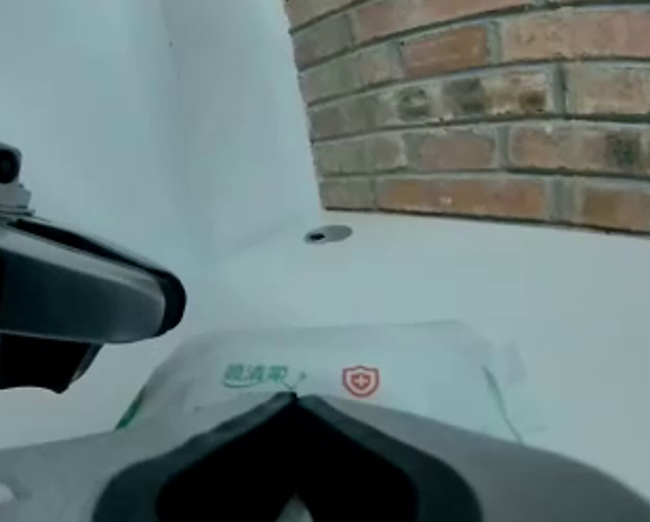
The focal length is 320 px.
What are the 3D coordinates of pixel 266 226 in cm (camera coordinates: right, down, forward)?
(-9.2, -5.5, 49.1)

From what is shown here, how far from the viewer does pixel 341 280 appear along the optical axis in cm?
33.0

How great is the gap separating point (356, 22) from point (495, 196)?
0.977 ft

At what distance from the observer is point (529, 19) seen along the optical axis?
0.263 metres

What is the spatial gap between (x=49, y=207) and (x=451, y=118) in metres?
0.511

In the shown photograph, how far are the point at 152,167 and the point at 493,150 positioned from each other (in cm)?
42.2

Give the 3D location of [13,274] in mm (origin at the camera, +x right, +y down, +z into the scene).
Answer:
(-87, 5, 66)

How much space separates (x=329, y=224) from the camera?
490 millimetres

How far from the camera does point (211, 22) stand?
14.15 inches

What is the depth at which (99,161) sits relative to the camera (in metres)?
0.322

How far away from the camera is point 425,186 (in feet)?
1.407

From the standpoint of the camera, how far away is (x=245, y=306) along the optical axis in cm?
31.5

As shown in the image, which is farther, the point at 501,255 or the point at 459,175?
the point at 459,175

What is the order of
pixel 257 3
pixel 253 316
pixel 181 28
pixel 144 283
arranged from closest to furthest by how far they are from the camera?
pixel 144 283, pixel 253 316, pixel 181 28, pixel 257 3

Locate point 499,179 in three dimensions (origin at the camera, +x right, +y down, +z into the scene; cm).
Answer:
(21.5, -9.7, 36.4)

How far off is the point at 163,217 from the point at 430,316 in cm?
33.8

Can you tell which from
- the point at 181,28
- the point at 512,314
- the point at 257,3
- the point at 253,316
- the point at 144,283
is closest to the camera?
the point at 144,283

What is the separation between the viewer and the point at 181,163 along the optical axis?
1.248 feet

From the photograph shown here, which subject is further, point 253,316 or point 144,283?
point 253,316

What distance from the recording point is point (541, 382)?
18.0 cm

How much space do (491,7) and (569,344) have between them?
13.59 inches

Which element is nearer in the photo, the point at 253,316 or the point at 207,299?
the point at 253,316

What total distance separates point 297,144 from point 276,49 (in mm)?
156
